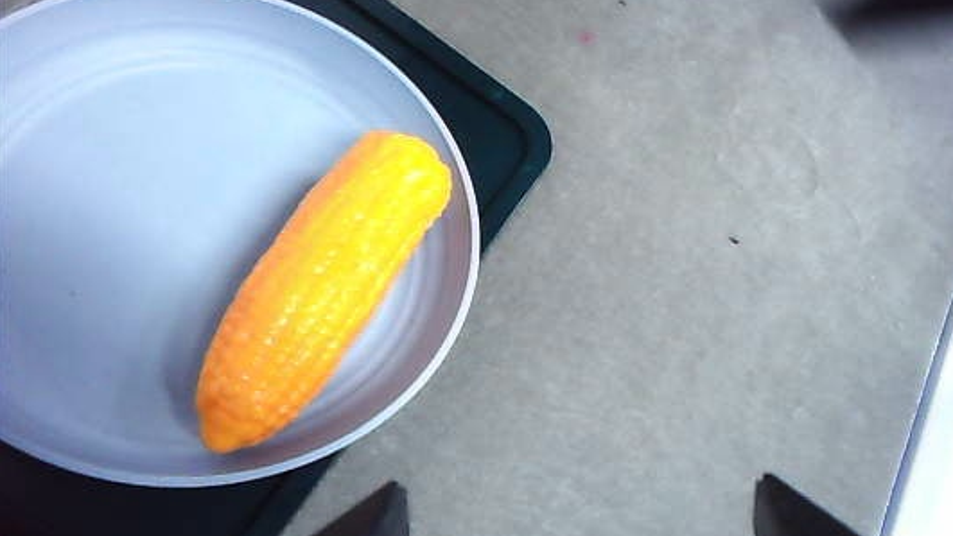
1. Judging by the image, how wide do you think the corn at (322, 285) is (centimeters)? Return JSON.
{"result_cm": 4.3}
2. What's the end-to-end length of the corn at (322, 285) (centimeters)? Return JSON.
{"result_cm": 13.6}
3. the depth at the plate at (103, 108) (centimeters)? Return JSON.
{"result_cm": 32.5}
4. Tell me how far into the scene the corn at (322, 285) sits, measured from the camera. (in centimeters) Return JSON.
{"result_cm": 28.9}
